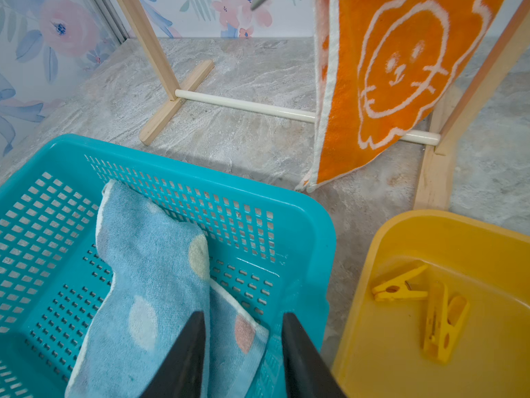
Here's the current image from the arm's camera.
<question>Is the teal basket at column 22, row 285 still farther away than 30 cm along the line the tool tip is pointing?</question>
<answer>no</answer>
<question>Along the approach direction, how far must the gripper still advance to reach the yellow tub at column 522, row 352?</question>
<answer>4.9 cm</answer>
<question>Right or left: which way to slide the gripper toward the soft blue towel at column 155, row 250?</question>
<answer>left</answer>
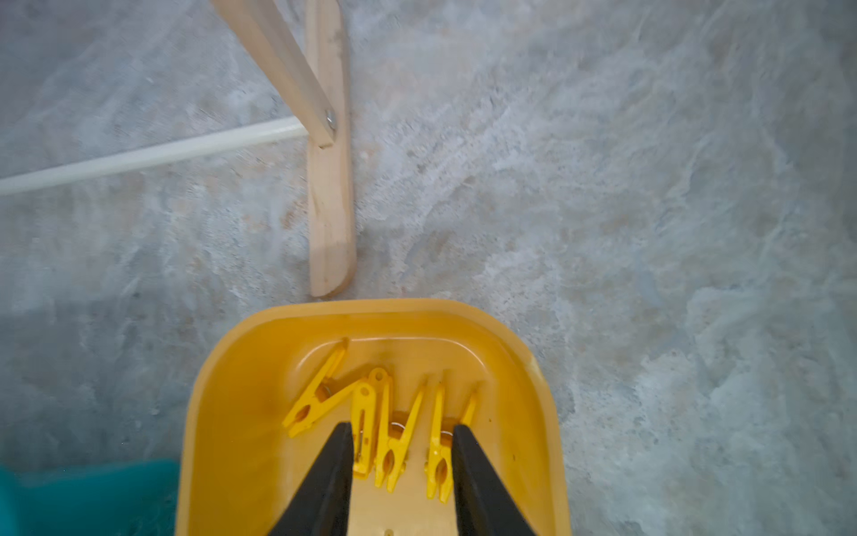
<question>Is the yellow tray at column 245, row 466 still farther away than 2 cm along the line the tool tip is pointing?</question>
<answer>yes</answer>
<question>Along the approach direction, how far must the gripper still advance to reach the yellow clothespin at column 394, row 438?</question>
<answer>5.2 cm</answer>
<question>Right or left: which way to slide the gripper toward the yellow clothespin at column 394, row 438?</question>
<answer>left</answer>
